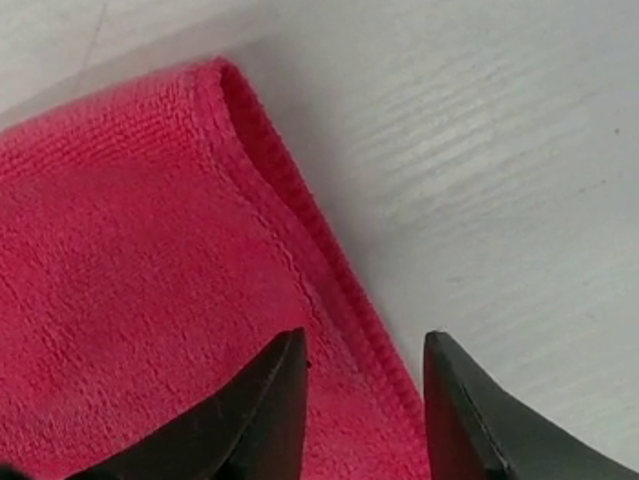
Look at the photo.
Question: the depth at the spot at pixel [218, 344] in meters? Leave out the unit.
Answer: 0.177

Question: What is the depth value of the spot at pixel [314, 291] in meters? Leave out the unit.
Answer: 0.170

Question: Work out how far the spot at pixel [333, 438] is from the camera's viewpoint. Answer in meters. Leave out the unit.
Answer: 0.188

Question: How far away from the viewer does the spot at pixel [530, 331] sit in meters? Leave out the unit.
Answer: 0.182

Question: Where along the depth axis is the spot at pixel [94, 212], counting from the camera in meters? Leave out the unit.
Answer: 0.163

